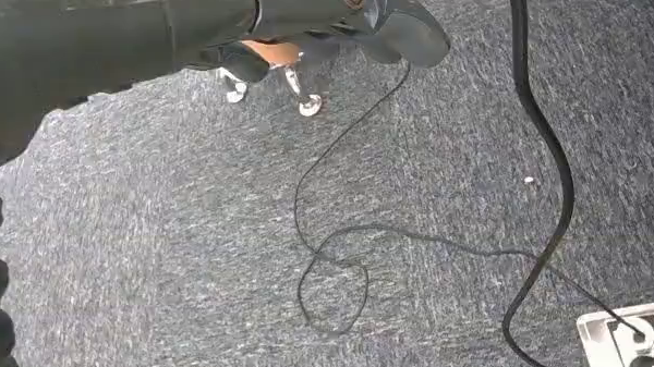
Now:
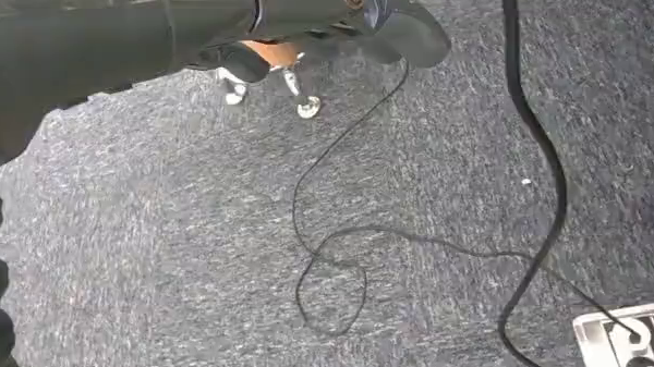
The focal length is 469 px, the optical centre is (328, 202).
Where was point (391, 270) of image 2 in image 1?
[393, 269]
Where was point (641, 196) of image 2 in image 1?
[645, 194]
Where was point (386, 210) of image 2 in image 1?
[388, 209]
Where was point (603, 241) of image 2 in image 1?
[607, 239]
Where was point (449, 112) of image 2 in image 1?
[451, 110]
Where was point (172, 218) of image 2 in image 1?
[173, 217]
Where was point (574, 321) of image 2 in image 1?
[578, 320]
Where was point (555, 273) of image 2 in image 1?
[558, 272]
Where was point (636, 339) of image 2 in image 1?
[640, 338]
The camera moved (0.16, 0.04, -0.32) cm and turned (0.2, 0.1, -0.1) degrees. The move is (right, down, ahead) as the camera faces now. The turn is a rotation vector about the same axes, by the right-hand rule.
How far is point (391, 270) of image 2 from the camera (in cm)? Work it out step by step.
Same point in image 1: (393, 269)
Lens distortion: small
With the camera's turn undone = (393, 269) rotated by (-0.2, -0.1, 0.1) degrees = (392, 271)
Disparity in x = 392 − 391 = 1 px, too small to triangulate
Estimated depth ≈ 70.9 cm
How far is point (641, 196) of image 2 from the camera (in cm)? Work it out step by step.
Same point in image 1: (645, 194)
Lens distortion: small
With the camera's turn undone = (645, 194) rotated by (-0.2, -0.1, 0.1) degrees = (644, 196)
Disparity in x = 644 − 641 = 3 px, too small to triangulate
Estimated depth ≈ 58.8 cm
